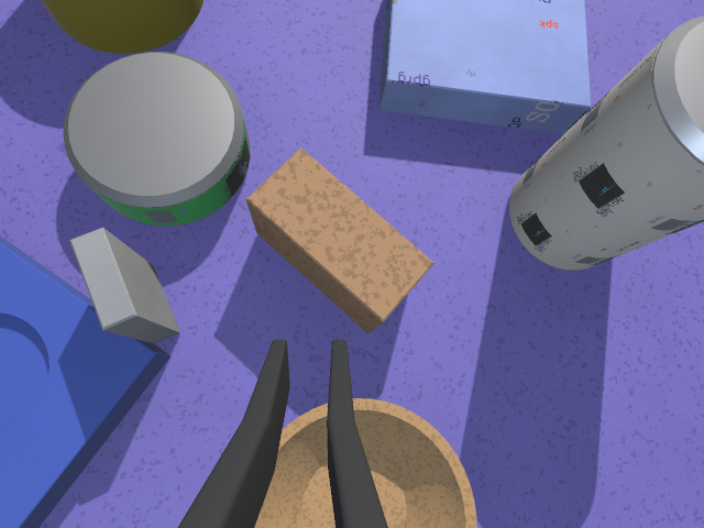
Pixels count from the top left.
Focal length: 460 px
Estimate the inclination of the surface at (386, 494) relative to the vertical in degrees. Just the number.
90
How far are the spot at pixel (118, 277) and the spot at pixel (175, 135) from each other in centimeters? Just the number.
8
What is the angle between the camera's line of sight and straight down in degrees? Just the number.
15
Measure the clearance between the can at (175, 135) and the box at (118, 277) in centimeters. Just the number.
2
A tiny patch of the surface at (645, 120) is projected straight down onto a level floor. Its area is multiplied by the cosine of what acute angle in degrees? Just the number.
90
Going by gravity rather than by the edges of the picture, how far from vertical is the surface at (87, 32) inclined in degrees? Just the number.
0
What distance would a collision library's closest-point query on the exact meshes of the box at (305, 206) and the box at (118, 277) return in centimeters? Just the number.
5
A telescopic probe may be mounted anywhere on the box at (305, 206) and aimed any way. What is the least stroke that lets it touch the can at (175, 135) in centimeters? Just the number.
2
